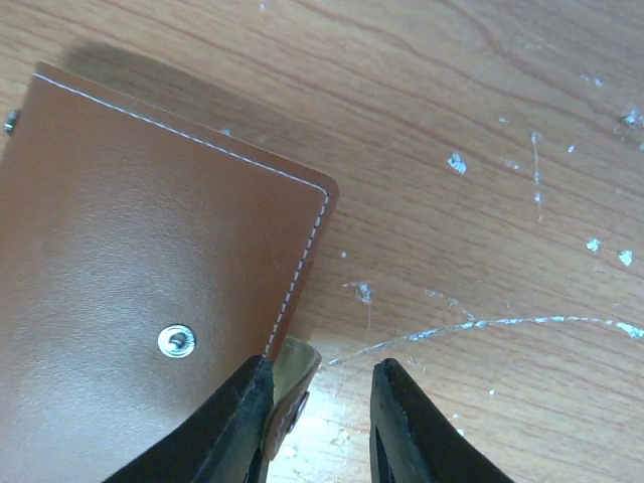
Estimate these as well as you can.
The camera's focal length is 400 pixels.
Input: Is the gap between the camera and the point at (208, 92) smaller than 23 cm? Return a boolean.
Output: True
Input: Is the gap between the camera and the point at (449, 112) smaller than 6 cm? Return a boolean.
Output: False
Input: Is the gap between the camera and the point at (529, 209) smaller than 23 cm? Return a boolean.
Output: True
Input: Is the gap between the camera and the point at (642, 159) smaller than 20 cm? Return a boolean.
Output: True
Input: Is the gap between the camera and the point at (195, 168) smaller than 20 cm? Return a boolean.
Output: True
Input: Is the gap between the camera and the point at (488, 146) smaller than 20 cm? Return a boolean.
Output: True
